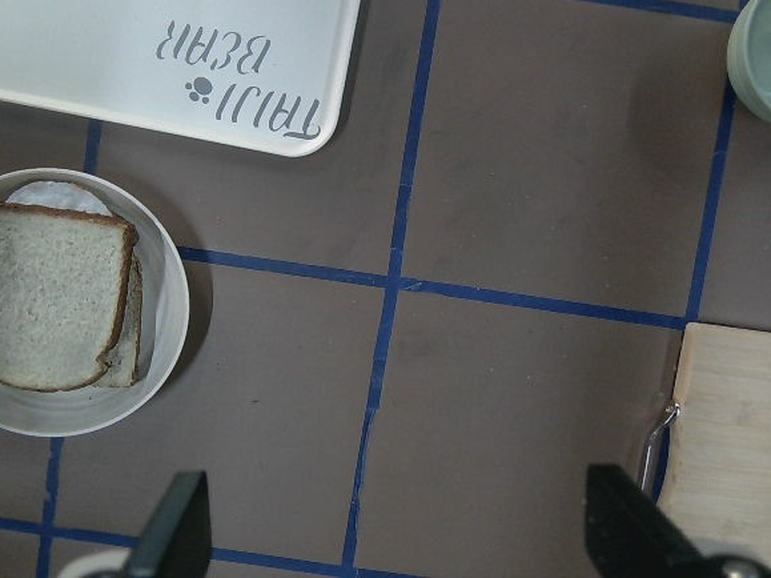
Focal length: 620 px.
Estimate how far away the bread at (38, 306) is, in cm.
47.2
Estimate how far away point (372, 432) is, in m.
0.493
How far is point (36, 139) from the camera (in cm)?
47.7
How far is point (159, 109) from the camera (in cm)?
47.3
